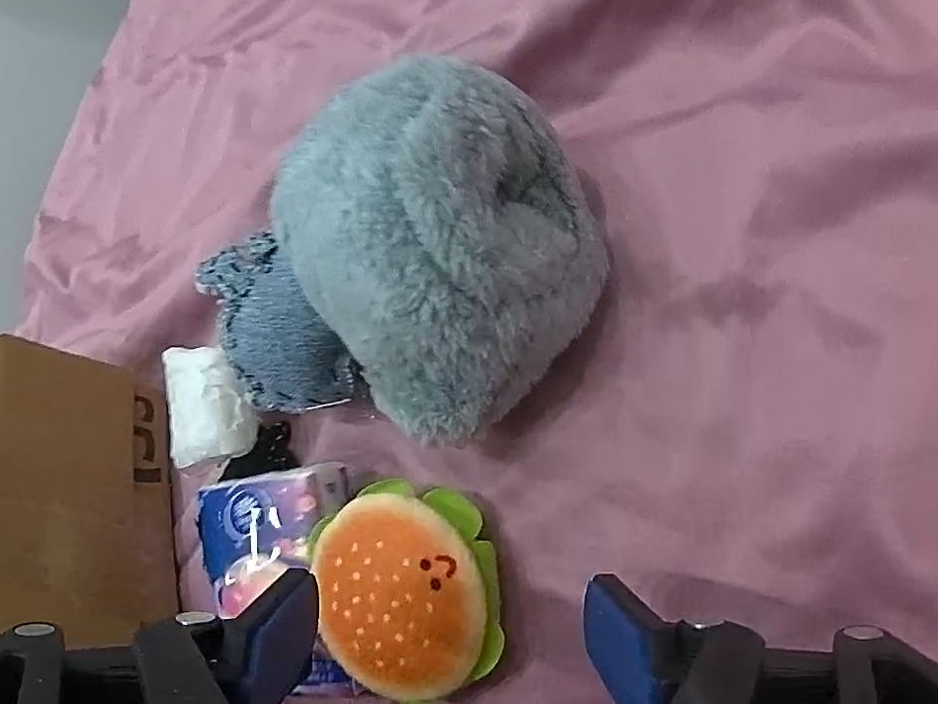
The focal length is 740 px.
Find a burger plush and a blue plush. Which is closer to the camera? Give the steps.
Burger plush: pixel (404, 567), depth ≈ 18.4 cm
Blue plush: pixel (431, 219), depth ≈ 14.9 cm
Compare the depths: 14.9 < 18.4
Answer: blue plush
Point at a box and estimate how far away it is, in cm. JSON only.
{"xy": [46, 468], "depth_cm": 27.4}
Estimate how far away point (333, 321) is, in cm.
18.4
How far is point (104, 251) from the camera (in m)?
0.442
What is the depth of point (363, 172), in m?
0.151
